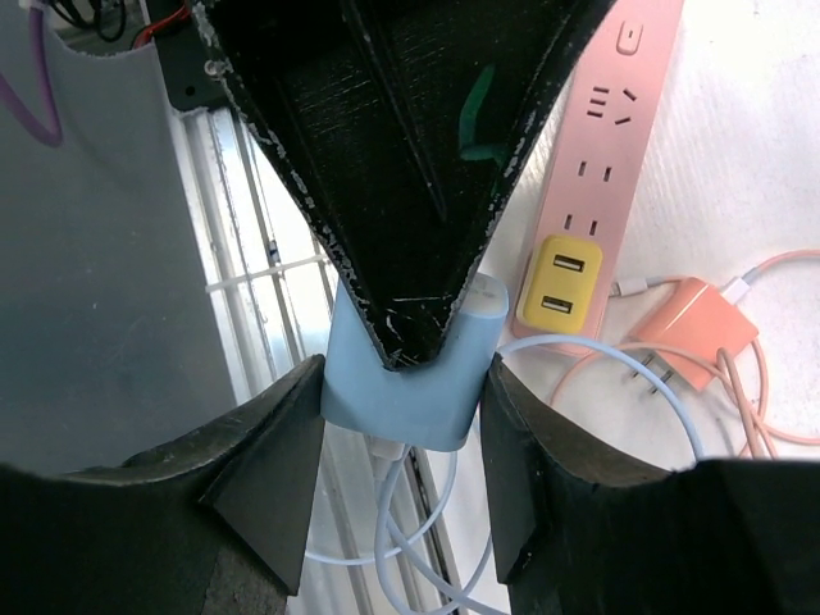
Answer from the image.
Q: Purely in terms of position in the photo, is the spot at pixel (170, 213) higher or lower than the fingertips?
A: higher
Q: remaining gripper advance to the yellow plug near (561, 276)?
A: 6.3 centimetres
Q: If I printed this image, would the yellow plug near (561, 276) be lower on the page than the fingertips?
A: no
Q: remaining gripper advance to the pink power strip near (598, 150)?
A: 14.2 centimetres
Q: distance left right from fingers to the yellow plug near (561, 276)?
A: 6.4 centimetres to the right
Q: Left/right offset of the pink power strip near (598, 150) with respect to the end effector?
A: 9.4 centimetres to the right
